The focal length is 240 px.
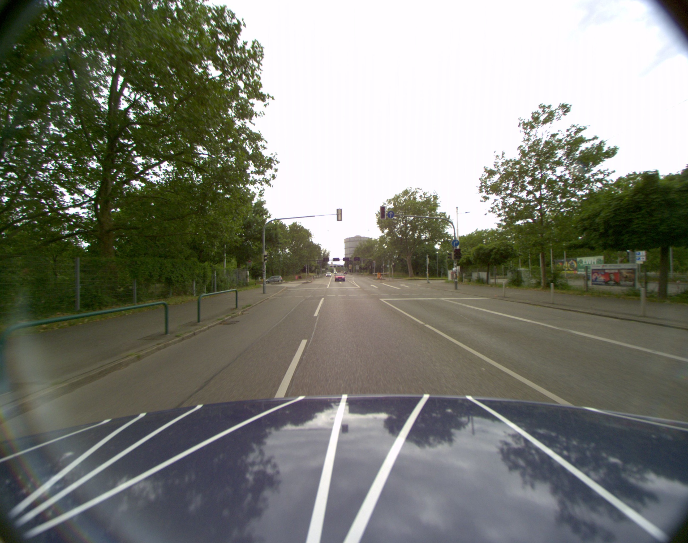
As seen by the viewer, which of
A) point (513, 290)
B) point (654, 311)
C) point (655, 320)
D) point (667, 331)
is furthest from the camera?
point (513, 290)

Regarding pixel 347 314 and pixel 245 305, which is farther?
pixel 245 305

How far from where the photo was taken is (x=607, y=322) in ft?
25.9

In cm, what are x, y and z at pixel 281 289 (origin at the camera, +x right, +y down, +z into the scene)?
(-612, 150, 2321)

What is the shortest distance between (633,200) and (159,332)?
17390 mm

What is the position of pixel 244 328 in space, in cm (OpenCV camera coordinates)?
(-319, 173, 764)

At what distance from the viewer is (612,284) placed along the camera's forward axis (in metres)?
12.4

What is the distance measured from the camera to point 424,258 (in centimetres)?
5966

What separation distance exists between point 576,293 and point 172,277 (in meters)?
23.2

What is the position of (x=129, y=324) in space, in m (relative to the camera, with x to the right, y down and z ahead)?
(-7.03, 1.65, 7.86)

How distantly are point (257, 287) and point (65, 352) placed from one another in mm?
20818

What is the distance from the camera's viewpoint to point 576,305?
10.9 m

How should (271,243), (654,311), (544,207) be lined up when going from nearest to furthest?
(654,311), (544,207), (271,243)

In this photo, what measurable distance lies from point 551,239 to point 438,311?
388 inches

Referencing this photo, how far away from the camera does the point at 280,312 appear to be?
10.4 m

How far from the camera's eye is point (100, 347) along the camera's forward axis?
18.1ft

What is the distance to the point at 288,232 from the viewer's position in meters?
64.4

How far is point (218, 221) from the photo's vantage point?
1494cm

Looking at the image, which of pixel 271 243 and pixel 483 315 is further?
pixel 271 243

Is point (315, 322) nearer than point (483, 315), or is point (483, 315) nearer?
point (315, 322)

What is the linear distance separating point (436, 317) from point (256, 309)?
8057 mm

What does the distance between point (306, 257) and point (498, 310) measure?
195ft

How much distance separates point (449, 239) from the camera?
3962 centimetres
